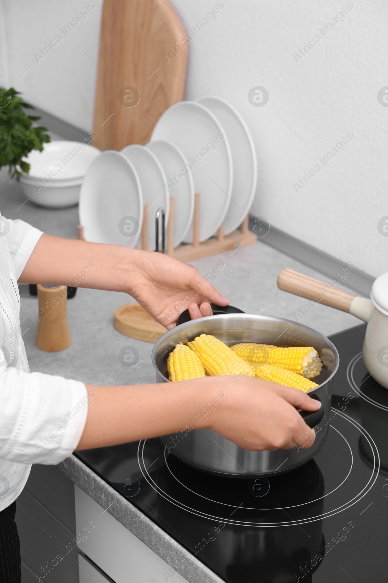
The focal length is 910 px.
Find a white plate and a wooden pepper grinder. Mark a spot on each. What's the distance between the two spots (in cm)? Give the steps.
White plate: at (200, 159), depth ≈ 161.2 cm
Wooden pepper grinder: at (52, 318), depth ≈ 129.2 cm
Difference across the image ≈ 34.4 cm
Depth difference = 161.2 − 129.2 = 32.0 cm
Distance = √(difference across the image² + depth difference²) = √(34.4² + 32.0²) = 47.0 cm
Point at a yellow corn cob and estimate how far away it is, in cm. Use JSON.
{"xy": [283, 357], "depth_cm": 106.9}
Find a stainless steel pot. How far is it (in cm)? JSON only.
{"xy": [211, 441], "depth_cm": 98.2}
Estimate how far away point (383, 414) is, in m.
1.170
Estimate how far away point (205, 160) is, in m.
1.605
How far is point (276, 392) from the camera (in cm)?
94.1
